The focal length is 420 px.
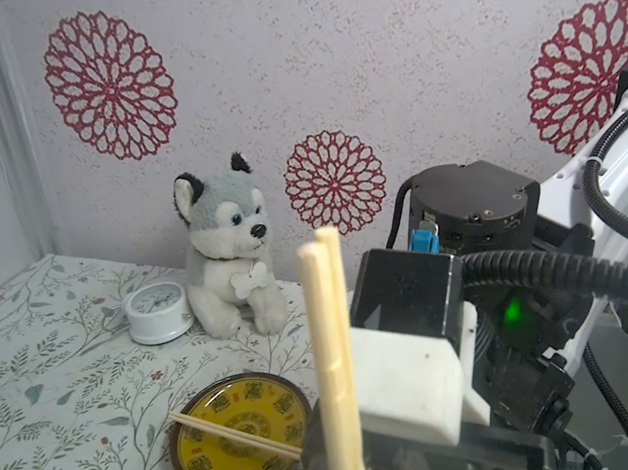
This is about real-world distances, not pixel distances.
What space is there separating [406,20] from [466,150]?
0.199 meters

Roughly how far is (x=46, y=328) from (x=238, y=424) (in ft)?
1.160

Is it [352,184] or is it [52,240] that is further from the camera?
[52,240]

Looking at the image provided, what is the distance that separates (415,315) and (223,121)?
0.647 m

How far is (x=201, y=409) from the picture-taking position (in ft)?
1.735

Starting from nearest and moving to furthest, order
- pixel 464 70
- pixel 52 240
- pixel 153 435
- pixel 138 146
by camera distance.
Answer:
pixel 153 435 → pixel 464 70 → pixel 138 146 → pixel 52 240

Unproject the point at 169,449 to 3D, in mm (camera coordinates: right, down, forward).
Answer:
(-150, 217, 476)

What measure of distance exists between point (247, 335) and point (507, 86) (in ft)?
1.709

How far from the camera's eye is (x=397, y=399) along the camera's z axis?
101mm

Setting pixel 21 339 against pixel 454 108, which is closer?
pixel 454 108

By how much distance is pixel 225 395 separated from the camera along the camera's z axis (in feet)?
1.795

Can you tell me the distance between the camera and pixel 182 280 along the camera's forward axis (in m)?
0.777

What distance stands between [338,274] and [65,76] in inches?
32.15

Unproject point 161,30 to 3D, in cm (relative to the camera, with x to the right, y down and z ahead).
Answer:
(-22.2, -28.9, 67.6)

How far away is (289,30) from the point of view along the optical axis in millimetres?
623

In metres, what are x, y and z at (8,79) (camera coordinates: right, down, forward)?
(-0.484, -0.237, 0.766)

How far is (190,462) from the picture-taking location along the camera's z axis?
47.4 centimetres

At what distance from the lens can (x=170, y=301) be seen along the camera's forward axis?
661 millimetres

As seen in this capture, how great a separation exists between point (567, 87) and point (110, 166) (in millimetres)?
762

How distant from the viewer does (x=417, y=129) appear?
2.071ft

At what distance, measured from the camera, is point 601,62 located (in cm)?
52.8

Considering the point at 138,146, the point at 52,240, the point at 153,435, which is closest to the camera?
the point at 153,435

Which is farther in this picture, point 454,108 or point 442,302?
point 454,108
